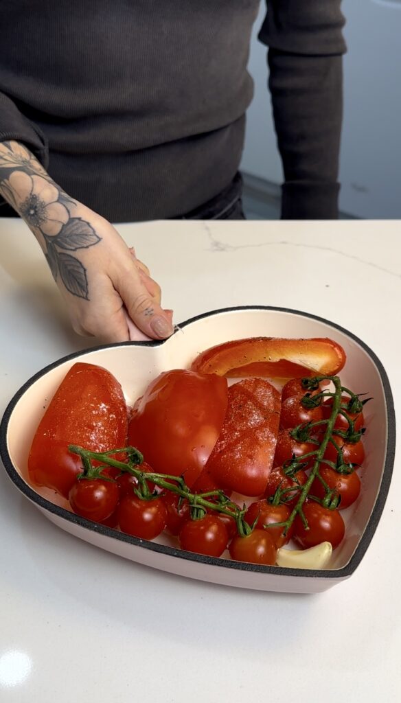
1. What is the longest dimension of the peeled garlic clove at pixel x=305, y=557 (mm)? Roughly is fine. Format: JSON
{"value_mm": 33}
